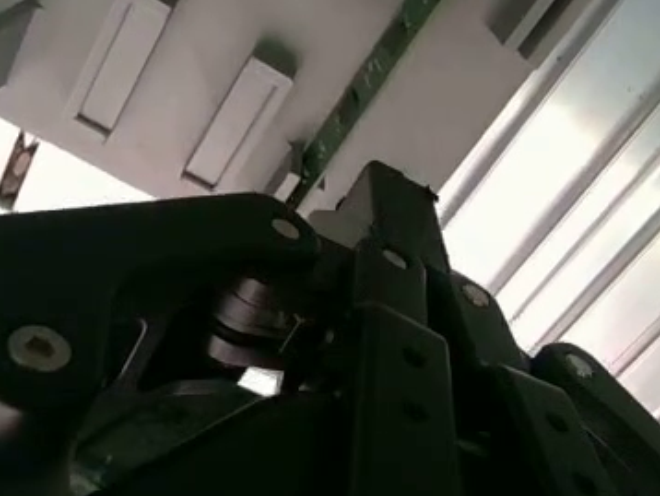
**Which one is closer up, the spot at (389, 323) or the spot at (445, 259)?**
the spot at (389, 323)

**In this picture, how far from the camera is the spot at (152, 476)?**
71 millimeters

**Length of the straight line joining the spot at (152, 476) and the spot at (223, 319)?**
43 millimeters

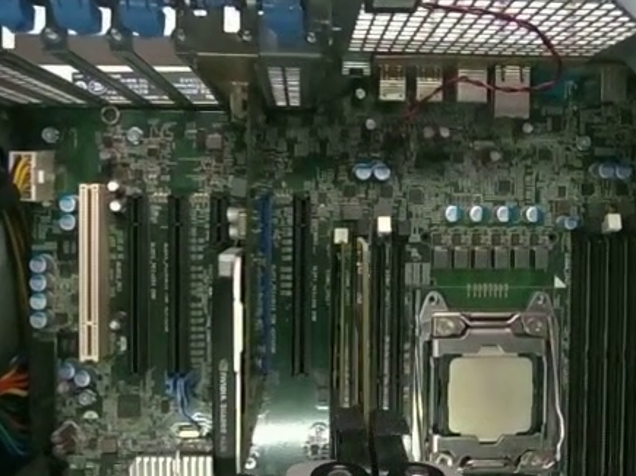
**In this picture, how far from the camera is the spot at (281, 260)?**
294 millimeters

**Length of the straight line joining the spot at (427, 60) and the spot at (369, 129)?**
47 millimeters

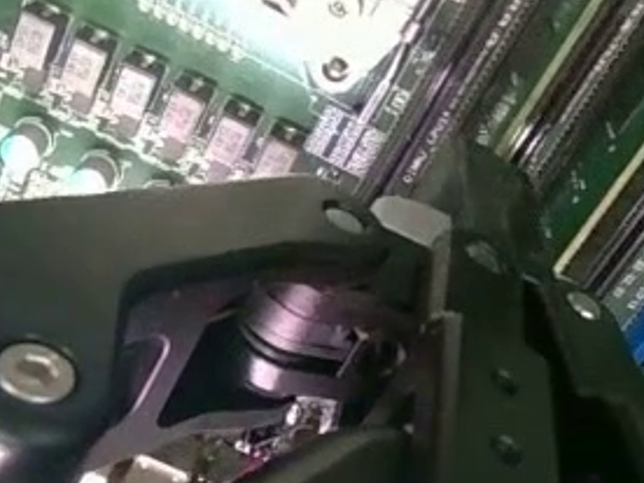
**In this picture, how far from the camera is the spot at (59, 38)?**
186 millimeters

**Length of the straight line joining the spot at (358, 57) and the spot at (152, 92)?**
42 millimeters

